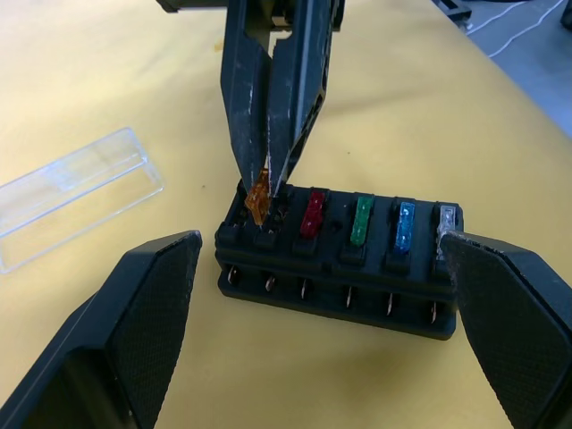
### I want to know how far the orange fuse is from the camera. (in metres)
0.123 m

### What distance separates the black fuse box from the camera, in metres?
0.127 m

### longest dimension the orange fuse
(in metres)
0.017 m

